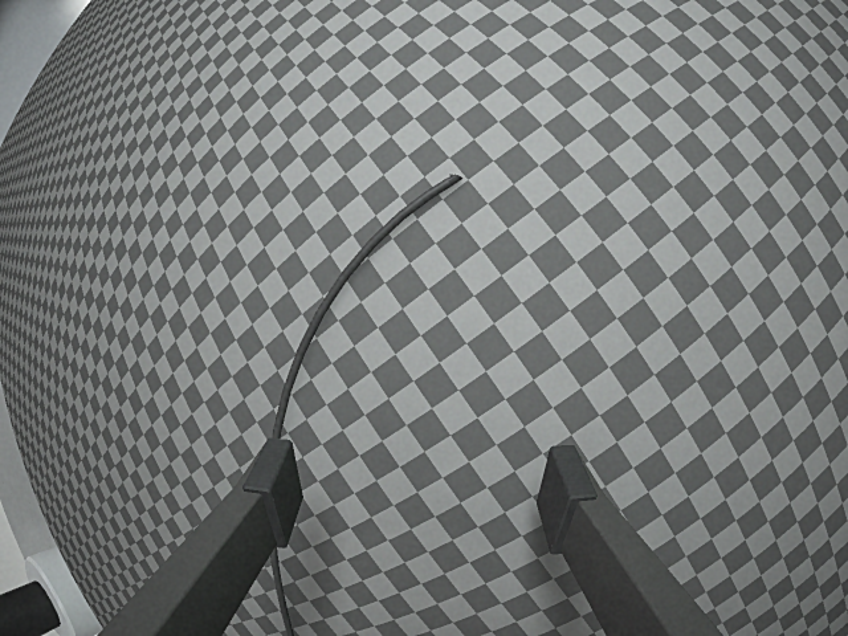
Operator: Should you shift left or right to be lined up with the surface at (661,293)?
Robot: right
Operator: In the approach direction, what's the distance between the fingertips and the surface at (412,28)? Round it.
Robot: Around 8cm forward.
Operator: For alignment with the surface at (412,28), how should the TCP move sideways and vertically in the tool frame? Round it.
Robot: Move the gripper 0cm left and 13cm up.
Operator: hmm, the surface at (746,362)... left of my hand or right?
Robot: Easy: right.
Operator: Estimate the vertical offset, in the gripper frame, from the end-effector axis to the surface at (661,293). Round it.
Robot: Go 4cm up.
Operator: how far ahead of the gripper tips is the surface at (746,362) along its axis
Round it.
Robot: I'd say 1cm.
